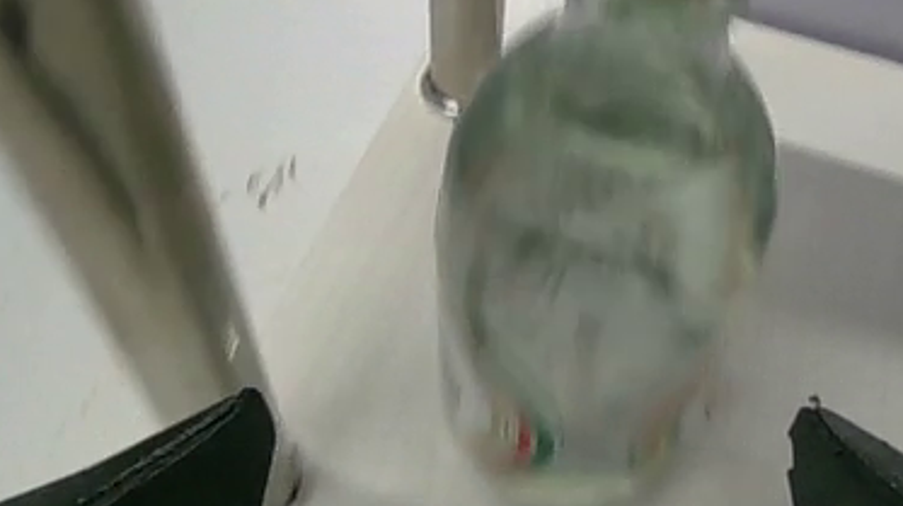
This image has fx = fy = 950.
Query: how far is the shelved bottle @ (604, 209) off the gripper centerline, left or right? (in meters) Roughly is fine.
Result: right: 0.01 m
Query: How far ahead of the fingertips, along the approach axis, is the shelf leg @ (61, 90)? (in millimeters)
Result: approx. 11 mm
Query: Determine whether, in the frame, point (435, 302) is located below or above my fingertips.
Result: above
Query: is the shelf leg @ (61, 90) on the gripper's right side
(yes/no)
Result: no
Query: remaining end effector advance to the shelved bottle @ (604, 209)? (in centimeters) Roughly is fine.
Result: approx. 3 cm
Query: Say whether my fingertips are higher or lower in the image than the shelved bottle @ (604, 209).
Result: lower
